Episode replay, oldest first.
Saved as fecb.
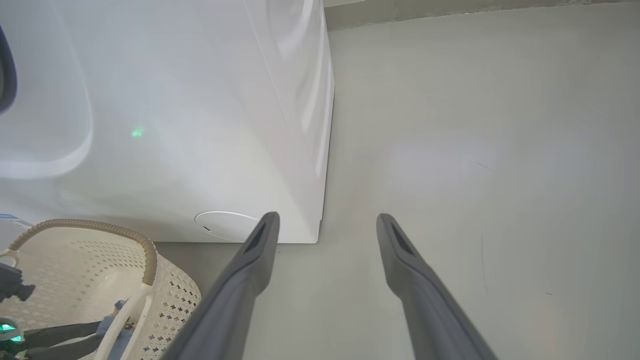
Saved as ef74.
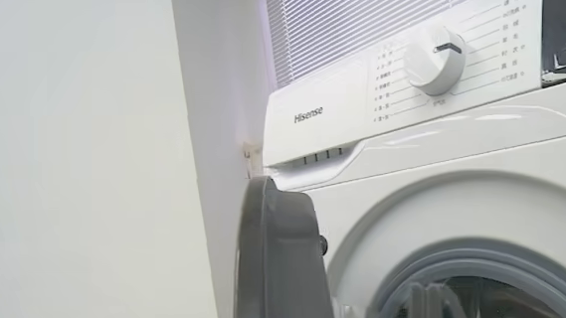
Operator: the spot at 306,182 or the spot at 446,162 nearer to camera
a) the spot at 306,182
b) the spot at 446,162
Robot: b
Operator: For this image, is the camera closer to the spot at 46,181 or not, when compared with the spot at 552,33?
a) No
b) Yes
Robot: a
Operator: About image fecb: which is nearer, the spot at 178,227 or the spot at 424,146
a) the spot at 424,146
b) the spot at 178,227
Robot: b
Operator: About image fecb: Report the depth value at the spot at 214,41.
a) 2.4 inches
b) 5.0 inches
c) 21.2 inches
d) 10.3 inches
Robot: b
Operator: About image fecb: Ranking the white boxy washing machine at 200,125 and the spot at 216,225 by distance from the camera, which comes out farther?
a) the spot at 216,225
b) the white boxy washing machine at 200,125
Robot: a
